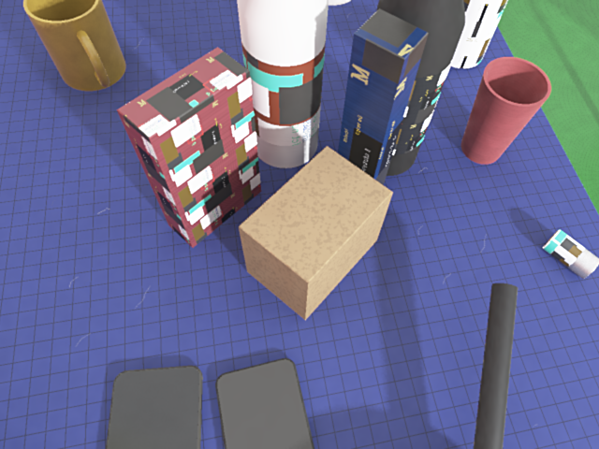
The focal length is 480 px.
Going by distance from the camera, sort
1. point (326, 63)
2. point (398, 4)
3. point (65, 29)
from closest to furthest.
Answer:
point (398, 4) → point (65, 29) → point (326, 63)

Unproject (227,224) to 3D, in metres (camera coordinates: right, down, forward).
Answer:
(-0.075, -0.001, 0.514)

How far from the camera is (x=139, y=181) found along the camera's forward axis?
539 millimetres

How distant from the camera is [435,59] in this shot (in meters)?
0.40

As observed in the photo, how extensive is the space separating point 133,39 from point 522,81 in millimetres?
485

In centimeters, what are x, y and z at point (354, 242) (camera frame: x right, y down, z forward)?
(4.9, 1.6, 42.6)

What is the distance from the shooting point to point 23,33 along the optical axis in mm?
647

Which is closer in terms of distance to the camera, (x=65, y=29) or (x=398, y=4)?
(x=398, y=4)

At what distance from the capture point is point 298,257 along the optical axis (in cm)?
39.2

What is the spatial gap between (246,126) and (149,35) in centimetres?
31.4

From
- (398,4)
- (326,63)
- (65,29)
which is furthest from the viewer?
(326,63)

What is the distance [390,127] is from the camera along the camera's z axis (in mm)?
422

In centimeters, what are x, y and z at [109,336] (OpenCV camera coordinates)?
(-17.3, 10.2, 45.5)

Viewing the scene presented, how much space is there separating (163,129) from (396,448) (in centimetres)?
32.1

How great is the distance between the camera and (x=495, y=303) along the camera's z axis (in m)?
0.40

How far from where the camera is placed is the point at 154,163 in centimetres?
38.2

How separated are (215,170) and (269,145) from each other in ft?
0.33

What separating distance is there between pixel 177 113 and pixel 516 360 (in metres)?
0.37

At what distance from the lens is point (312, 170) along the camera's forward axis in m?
0.43

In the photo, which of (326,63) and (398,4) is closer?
(398,4)

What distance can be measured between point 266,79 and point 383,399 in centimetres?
30.6

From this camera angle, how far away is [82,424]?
16.49 inches
